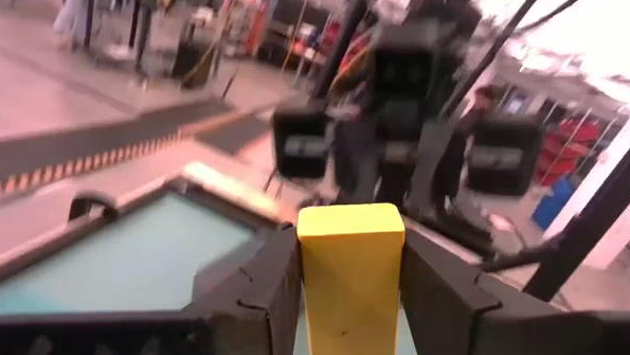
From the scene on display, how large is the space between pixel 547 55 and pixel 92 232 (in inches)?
190.89

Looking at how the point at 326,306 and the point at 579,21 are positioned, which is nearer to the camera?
the point at 326,306

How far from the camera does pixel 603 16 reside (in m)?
3.591

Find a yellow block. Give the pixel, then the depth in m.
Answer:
[349, 265], 0.095 m

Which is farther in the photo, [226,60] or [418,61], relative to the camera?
[226,60]

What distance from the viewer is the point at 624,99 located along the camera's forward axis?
382.7 cm

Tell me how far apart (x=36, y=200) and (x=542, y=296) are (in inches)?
85.98

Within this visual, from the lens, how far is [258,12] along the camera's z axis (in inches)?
215.29

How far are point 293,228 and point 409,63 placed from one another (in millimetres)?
172

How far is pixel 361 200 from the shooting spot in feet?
0.679

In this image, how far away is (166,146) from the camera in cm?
280.9

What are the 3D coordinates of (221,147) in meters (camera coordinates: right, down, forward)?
(-0.854, -0.271, 3.158)

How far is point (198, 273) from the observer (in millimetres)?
434

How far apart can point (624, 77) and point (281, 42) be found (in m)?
4.511

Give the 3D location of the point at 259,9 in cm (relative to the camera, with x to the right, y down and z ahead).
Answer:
(-87.2, -267.0, 545.1)

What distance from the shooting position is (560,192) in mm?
4137

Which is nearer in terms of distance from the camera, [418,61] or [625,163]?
[418,61]

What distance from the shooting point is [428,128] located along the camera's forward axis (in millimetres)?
223
